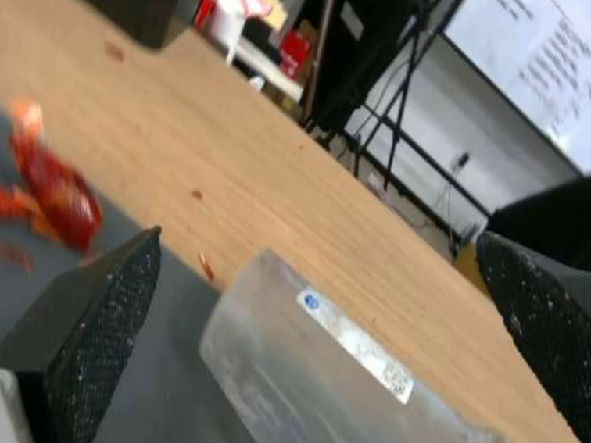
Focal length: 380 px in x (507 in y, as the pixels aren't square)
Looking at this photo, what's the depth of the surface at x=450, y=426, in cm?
around 16.6cm

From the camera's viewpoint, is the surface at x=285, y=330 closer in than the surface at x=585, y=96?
yes

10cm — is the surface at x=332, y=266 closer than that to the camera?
no

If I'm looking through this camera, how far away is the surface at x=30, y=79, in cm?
around 25.2cm

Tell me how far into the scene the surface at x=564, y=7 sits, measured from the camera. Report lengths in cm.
around 187.0cm

